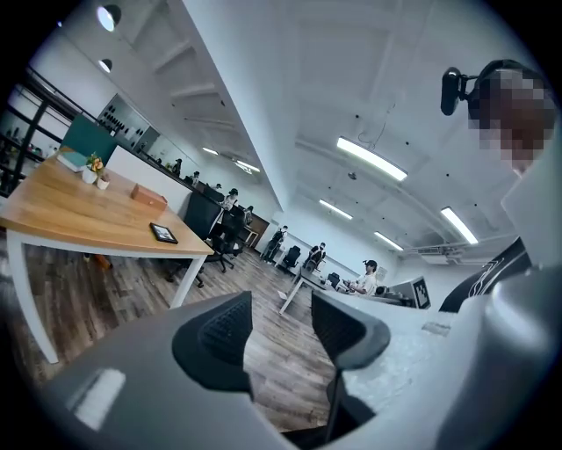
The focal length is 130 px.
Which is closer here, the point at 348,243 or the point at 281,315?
the point at 281,315

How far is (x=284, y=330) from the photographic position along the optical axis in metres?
1.565

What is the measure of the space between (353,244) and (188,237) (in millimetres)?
5252

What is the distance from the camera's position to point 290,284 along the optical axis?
3796mm

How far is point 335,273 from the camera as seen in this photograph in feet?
14.904

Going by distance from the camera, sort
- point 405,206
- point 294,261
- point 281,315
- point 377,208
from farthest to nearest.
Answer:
1. point 294,261
2. point 377,208
3. point 405,206
4. point 281,315

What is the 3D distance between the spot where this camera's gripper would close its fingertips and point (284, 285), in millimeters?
3685

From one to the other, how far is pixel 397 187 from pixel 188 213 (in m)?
3.923

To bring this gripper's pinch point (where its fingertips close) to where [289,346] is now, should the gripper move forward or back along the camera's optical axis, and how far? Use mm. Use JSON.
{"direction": "forward", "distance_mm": 1155}

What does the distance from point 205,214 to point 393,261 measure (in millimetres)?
6427

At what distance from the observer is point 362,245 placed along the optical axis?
4716mm

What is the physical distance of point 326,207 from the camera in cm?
504.7

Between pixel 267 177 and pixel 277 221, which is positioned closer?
pixel 267 177

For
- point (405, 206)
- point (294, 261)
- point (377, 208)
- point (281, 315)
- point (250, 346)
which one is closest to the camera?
point (250, 346)

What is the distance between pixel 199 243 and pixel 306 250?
456.2 centimetres

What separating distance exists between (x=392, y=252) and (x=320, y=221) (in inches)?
129.79

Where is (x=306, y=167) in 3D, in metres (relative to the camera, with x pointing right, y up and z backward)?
(0.690, 1.828, -3.845)

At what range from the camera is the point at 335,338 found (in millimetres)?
61

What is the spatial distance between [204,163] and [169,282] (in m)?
6.090

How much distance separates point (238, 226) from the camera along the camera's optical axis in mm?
2142

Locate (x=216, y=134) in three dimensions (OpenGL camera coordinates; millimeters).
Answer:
(-2603, 3609, -4212)

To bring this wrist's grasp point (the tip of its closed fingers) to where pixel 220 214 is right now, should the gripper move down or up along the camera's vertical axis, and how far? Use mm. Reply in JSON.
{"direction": "up", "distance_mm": 248}

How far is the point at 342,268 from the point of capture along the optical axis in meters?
4.645

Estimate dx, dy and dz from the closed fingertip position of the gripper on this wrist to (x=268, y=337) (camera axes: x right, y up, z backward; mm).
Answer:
(-186, -1232, -1169)

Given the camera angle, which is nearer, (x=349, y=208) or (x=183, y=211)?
(x=183, y=211)

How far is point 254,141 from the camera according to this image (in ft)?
6.437

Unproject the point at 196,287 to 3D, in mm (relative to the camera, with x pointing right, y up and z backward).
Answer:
(-1077, -754, -1381)
